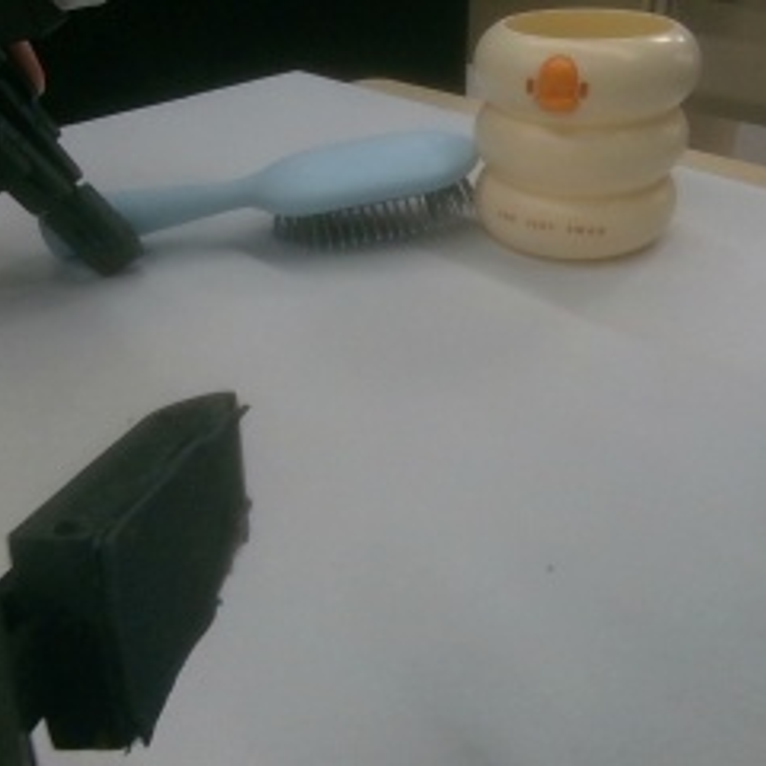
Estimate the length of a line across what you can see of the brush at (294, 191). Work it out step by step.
True size ≈ 4.6 cm
Edges: (288, 156), (305, 244)
Size in the image = sqrt((305 - 288)^2 + (244 - 156)^2) = 90 px
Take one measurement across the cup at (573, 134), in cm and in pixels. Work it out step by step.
True size ≈ 9.8 cm
Edges: (477, 134), (687, 134)
Size in the image = 687 - 477 = 210 px
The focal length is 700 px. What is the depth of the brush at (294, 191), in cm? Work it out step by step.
Distance = focal length * true size / size in the image = 700 * 4.6 / 90 = 35.8 cm
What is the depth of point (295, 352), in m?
0.285
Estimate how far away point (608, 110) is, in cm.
29.4
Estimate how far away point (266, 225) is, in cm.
38.8
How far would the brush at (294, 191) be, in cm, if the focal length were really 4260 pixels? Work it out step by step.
Distance = focal length * true size / size in the image = 4260 * 4.6 / 90 = 217.7 cm
